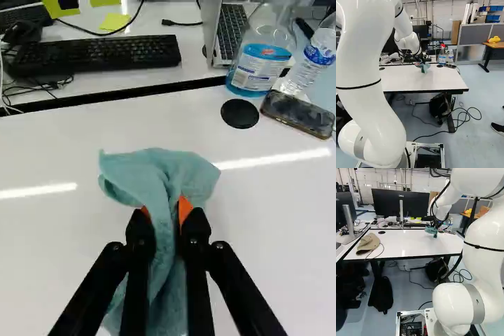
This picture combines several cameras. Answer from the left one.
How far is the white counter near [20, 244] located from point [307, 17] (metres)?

2.711 metres

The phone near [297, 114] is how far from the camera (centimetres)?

39.6 centimetres

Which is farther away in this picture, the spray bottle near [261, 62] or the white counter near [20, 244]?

The spray bottle

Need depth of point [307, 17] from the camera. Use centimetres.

166.2 centimetres

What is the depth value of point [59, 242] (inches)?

11.6 inches

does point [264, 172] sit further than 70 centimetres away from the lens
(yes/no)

No

